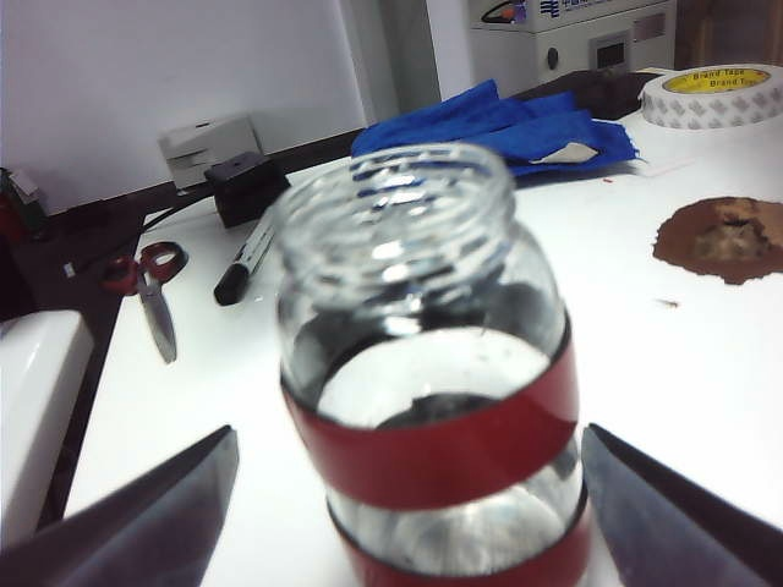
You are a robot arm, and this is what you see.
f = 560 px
Coming at the bottle seen at (404,406) from the same side as the marker seen at (233,286): is that the left or right in the camera image? Answer: Left
Rejecting the object shown higher in the frame, which of the bottle seen at (404,406) or the marker seen at (233,286) would be chosen? Answer: The bottle
For a viewer looking at a mirror reflection of this photo, which item sits on the left-hand side, the marker seen at (233,286) or the bottle seen at (404,406)? Answer: The bottle
